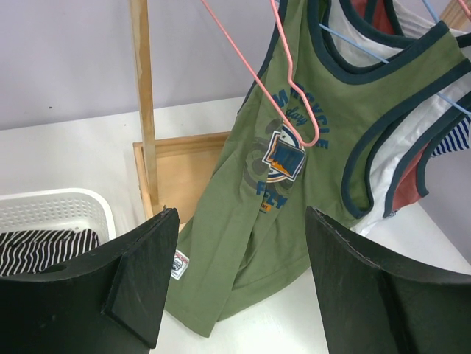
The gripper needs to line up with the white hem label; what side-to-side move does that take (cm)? left 10.8 cm
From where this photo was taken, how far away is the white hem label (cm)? approx. 51.3 cm
